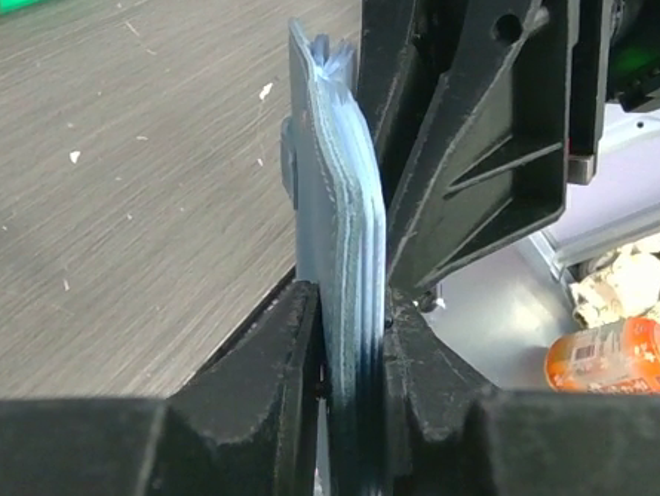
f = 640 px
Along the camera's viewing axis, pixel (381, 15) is 18.3 centimetres out.
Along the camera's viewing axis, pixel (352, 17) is 83.6 centimetres out.
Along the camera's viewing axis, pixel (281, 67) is 70.8 centimetres out.
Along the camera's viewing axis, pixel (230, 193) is 60.2 centimetres out.
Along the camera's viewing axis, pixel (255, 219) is 61.1 centimetres out.
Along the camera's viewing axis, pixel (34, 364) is 44.1 centimetres out.
